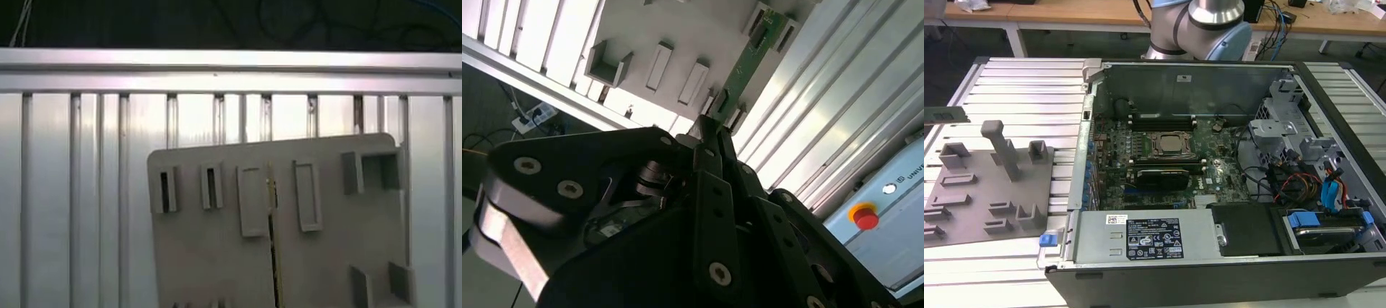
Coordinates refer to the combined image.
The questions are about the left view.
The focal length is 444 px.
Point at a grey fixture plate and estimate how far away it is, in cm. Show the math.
Pixel: (330, 261)
Endpoints: (157, 263), (404, 245)
Apparent size = sqrt((404 - 157)^2 + (263 - 245)^2) = 248 px
Actual size: about 20.6 cm
Distance = focal length * actual size / apparent size = 444 * 20.6 / 248 = 36.9 cm
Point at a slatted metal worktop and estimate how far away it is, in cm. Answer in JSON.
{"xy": [35, 228], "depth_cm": 36.4}
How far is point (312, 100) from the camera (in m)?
0.386
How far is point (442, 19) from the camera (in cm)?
125.4
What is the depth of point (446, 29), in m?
1.254
